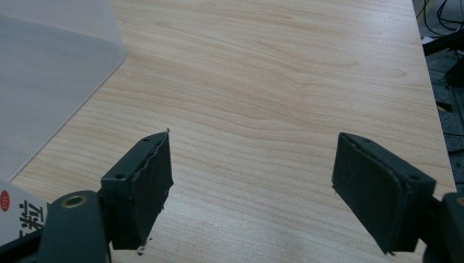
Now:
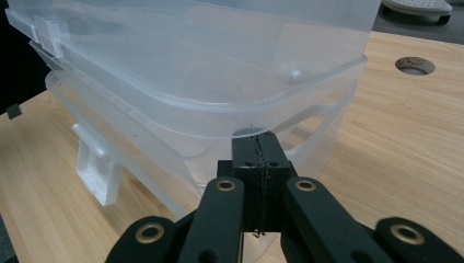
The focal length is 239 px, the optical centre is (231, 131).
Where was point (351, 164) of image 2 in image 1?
[147, 61]
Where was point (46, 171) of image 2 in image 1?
out of view
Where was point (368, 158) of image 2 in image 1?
[166, 52]
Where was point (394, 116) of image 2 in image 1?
[199, 13]
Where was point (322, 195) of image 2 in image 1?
on the gripper
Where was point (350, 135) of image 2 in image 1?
[152, 35]
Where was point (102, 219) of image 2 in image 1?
out of view
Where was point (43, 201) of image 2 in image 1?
out of view
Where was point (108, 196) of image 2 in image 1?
out of view
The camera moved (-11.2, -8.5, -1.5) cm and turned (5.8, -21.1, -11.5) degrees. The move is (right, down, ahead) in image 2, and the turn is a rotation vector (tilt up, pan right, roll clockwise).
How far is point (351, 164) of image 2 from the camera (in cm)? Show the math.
Match in image 1: (147, 61)
Lens distortion: small
With the camera's turn undone = (147, 61) rotated by (-5.8, 21.1, 11.5) degrees = (251, 84)
Parallax in x = 251 - 351 = -100 px
Pixels from centre = 251 - 231 = 20 px
Depth = (focal length · move right - pixels from centre · move ahead) / parallax = (239 · (-11.2) - 20 · (-1.5)) / (-100) = (-2676.8 - (-30)) / (-100) = -2646.8 / (-100) = 26.5 cm
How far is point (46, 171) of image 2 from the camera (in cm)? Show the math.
Match in image 1: out of view, so can't triangulate
Depth ≈ 32.8 cm
